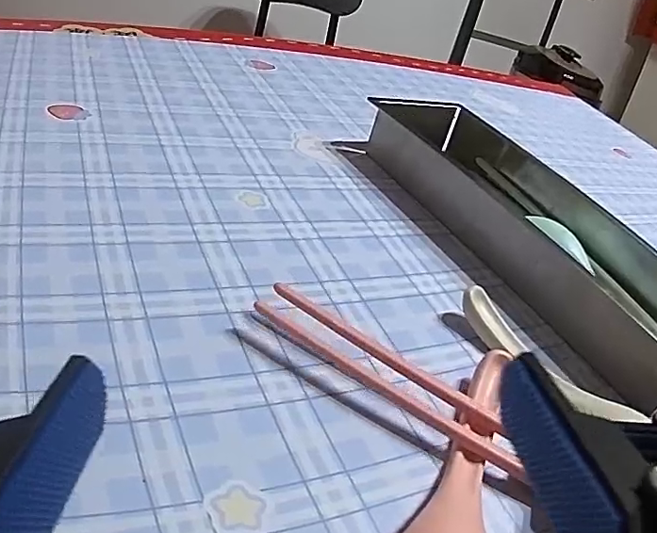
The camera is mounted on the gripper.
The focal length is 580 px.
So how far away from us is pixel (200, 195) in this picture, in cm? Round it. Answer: About 31 centimetres from the camera.
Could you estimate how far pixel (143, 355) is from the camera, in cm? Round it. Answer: 21 centimetres from the camera.
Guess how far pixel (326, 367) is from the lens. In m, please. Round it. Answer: Somewhere near 0.24 metres.
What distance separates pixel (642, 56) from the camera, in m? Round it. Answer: Looks like 1.92 metres.
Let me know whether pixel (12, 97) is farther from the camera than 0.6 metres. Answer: No.
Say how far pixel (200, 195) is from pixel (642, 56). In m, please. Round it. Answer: Around 2.20 metres, point to point.
